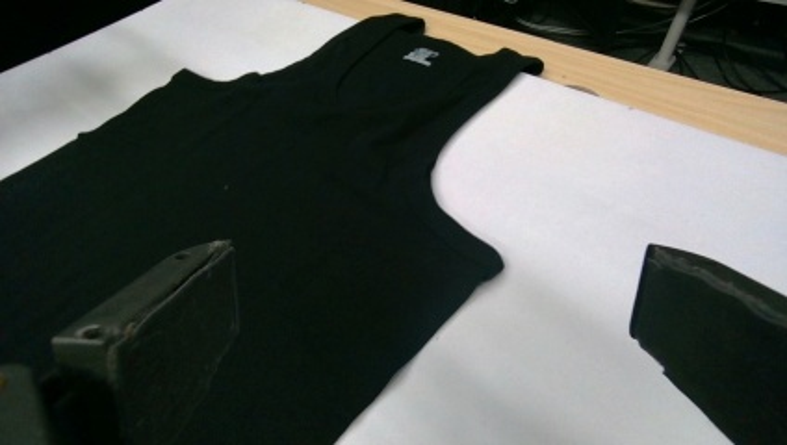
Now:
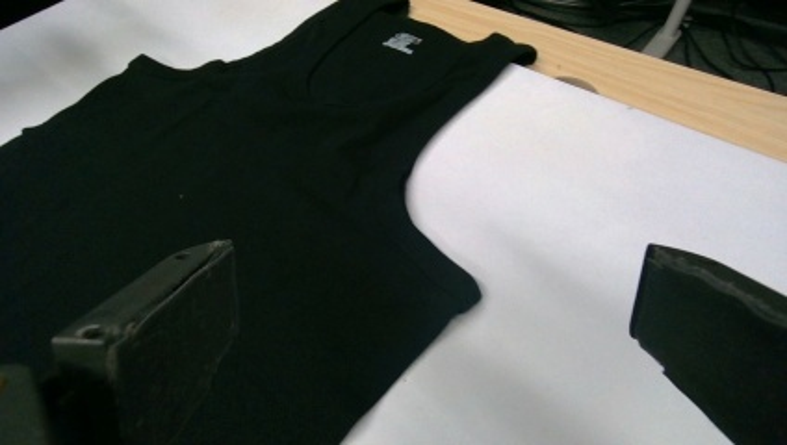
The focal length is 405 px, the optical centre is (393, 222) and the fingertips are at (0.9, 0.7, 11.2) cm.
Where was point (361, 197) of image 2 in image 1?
[391, 185]
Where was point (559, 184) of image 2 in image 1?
[570, 173]
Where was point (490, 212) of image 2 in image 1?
[509, 196]
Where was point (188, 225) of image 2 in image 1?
[234, 211]
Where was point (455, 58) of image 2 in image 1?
[470, 68]
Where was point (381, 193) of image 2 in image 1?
[409, 182]
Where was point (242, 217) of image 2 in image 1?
[283, 204]
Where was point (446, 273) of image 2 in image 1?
[471, 246]
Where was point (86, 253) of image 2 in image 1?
[140, 237]
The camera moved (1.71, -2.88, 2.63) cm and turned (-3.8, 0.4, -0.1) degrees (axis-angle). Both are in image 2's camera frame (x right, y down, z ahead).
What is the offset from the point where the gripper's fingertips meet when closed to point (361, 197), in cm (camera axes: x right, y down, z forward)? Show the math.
In image 1: (391, 185)
Lens distortion: small
Corrected for the turn = (391, 185) rotated by (3.8, -0.4, 0.1) degrees = (388, 158)
Parallax in y = 158 - 197 = -39 px
Pixels from centre = 158 - 222 = -64 px
Depth = (focal length · move down - pixels from centre · move ahead) / parallax = (405 · (-2.88) - (-64) · 2.63) / (-39) = (-1166.4 - (-168.32)) / (-39) = -998.08 / (-39) = 25.6 cm
Right of the camera = (x - centre x) · depth / focal length = (361 - 393) · 25.6 / 405 = -2.0 cm
Down from the camera = (y - centre y) · depth / focal length = (197 - 222) · 25.6 / 405 = -1.6 cm
Offset = (right, down, depth) - fingertips = (-2.0, -1.6, 25.6) - (0.9, 0.7, 11.2) = (-2.9, -2.3, 14.4) cm
If I closed now, would that point be between the fingertips? no
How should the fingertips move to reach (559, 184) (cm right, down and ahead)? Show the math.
In image 1: (570, 173)
Lens distortion: small
Corrected for the turn = (570, 173) rotated by (3.8, -0.4, 0.1) degrees = (569, 146)
Parallax in y = 146 - 184 = -38 px
Pixels from centre = 146 - 222 = -76 px
Depth = (focal length · move down - pixels from centre · move ahead) / parallax = (405 · (-2.88) - (-76) · 2.63) / (-38) = (-1166.4 - (-199.88)) / (-38) = -966.52 / (-38) = 25.4 cm
Right of the camera = (x - centre x) · depth / focal length = (559 - 393) · 25.4 / 405 = 10.4 cm
Down from the camera = (y - centre y) · depth / focal length = (184 - 222) · 25.4 / 405 = -2.4 cm
Offset = (right, down, depth) - fingertips = (10.4, -2.4, 25.4) - (0.9, 0.7, 11.2) = (9.5, -3.1, 14.2) cm
If I closed now, would that point be between the fingertips? no
